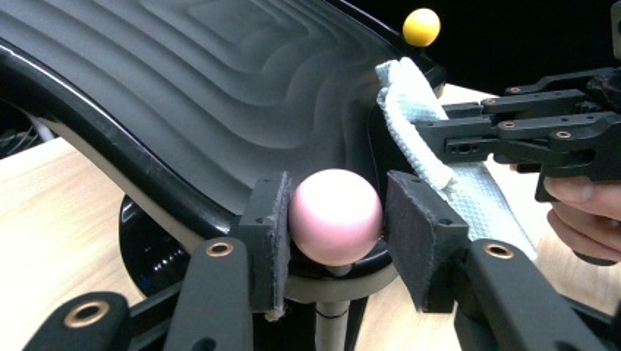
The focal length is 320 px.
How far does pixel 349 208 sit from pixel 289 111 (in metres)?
0.109

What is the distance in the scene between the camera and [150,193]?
121 mm

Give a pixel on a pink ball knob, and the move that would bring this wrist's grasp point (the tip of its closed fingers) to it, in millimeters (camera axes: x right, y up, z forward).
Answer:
[336,215], offset (-2, -4, -21)

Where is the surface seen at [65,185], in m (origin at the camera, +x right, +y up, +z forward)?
(-0.247, -0.009, 0.318)

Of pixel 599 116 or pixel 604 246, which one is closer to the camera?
pixel 599 116

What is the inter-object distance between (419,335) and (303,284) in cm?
13.8

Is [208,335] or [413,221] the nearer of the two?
[208,335]

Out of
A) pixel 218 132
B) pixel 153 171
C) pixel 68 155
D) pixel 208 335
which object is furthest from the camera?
pixel 68 155

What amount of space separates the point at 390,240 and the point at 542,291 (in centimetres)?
4.6

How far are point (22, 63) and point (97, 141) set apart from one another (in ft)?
0.137

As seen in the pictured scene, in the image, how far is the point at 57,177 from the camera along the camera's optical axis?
1.073 ft

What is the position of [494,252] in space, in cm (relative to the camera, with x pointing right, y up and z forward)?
(3.9, -1.6, 6.7)

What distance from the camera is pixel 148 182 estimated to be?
125mm

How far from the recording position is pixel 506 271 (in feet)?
0.198

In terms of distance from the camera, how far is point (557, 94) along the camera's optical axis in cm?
17.2

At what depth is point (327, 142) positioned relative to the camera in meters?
0.188

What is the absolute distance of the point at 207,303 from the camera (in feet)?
0.175

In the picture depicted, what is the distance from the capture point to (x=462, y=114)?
18.3cm
